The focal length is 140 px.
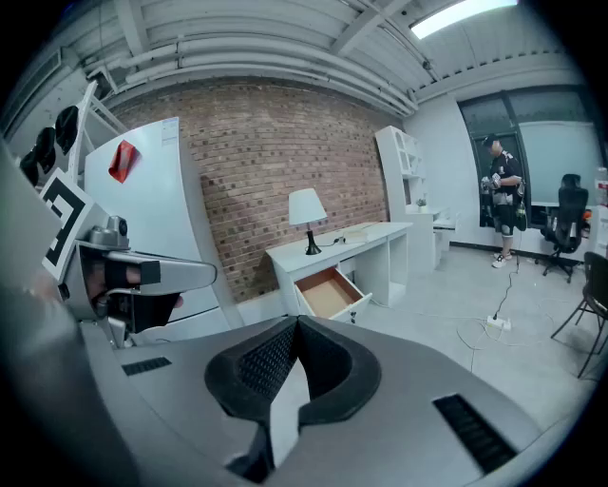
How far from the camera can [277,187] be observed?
119.7 centimetres

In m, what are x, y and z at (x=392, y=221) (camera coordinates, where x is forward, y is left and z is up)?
(1.803, -1.263, 0.314)

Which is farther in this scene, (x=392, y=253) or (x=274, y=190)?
(x=392, y=253)

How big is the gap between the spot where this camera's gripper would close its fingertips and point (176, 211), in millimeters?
603

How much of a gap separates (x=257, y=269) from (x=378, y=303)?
1188 millimetres

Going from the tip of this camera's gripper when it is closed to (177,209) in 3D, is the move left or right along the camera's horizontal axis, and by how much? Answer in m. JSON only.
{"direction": "left", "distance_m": 0.468}

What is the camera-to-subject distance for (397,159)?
4.817ft

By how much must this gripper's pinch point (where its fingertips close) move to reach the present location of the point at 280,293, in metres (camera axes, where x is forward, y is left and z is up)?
(1.173, 0.190, -0.406)

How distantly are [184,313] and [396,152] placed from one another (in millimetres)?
2430

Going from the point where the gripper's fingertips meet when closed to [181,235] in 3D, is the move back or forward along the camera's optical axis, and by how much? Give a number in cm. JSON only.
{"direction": "forward", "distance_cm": 35.4}

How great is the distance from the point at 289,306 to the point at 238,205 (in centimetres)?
89.3

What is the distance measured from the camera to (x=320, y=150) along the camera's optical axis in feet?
4.35

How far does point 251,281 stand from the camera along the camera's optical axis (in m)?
1.19

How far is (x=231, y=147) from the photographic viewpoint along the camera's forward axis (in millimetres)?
983

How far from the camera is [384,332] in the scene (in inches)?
36.84

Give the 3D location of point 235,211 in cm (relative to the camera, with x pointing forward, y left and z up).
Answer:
(107.5, 53.5, 25.6)

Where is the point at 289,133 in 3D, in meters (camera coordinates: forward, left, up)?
(1.167, 0.122, 1.041)

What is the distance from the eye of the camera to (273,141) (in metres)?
1.12

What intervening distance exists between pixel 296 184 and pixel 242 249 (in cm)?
75.3

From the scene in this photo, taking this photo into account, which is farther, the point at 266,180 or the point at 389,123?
the point at 389,123

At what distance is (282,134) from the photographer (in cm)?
114.2

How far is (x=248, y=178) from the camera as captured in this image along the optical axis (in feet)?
3.55

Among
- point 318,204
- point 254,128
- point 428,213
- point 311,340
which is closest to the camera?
point 311,340

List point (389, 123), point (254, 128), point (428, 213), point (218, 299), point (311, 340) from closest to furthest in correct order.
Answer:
point (311, 340) → point (218, 299) → point (254, 128) → point (428, 213) → point (389, 123)

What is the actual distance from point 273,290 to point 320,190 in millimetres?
1067

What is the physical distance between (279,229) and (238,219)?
1.167 feet

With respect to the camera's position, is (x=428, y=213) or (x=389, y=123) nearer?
(x=428, y=213)
